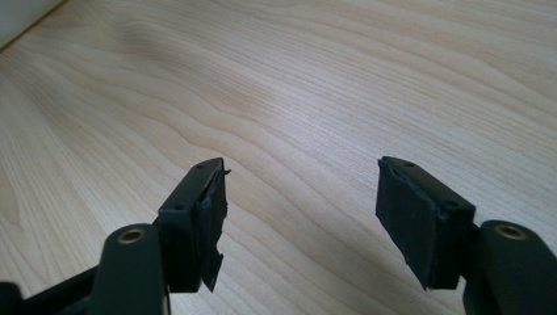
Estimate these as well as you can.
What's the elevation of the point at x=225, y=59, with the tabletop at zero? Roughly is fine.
0 centimeters
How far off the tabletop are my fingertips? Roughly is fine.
3 centimeters
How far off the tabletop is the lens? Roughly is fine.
14 centimeters
